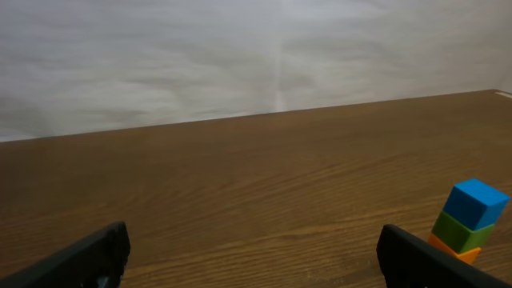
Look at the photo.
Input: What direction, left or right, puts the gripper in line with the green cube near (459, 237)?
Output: right
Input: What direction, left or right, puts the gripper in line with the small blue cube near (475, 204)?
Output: right
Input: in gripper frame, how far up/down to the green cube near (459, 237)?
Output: 0.111 metres down
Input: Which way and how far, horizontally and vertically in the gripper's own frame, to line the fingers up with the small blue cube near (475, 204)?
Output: 0.194 metres to the right, then 0.076 metres down
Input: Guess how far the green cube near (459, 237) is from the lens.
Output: 0.242 metres
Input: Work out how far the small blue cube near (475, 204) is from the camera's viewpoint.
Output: 0.230 metres
